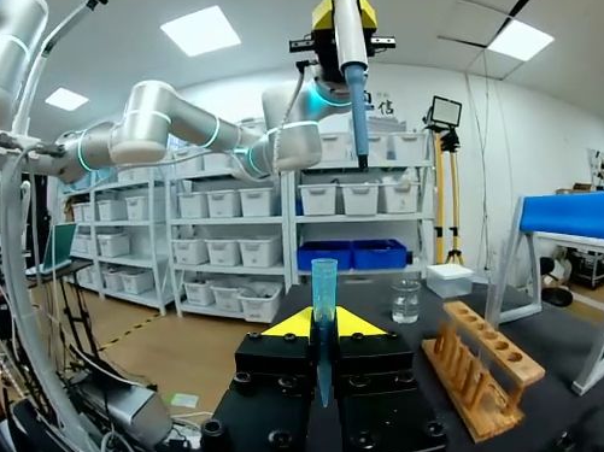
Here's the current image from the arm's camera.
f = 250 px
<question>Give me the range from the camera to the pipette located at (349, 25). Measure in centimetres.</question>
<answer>17 centimetres.</answer>
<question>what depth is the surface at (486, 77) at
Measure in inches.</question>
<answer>79 inches.</answer>
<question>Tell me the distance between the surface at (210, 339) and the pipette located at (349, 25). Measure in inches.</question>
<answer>84 inches</answer>
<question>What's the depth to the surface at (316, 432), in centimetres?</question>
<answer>I'd say 22 centimetres.</answer>
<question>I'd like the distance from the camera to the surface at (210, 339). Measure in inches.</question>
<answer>Estimated at 72 inches.</answer>
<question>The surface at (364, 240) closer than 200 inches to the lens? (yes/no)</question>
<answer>Yes</answer>
